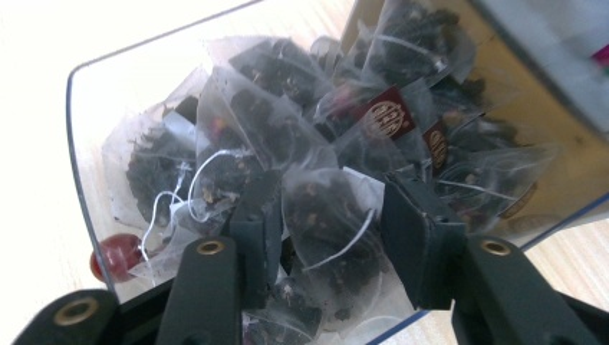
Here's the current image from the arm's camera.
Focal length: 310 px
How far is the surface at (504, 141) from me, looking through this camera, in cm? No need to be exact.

12 cm

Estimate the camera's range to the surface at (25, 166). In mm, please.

147 mm

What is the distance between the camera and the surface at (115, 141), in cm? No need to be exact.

12 cm

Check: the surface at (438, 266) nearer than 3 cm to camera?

nope

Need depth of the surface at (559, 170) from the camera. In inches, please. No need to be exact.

4 in

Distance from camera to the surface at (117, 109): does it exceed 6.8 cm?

yep

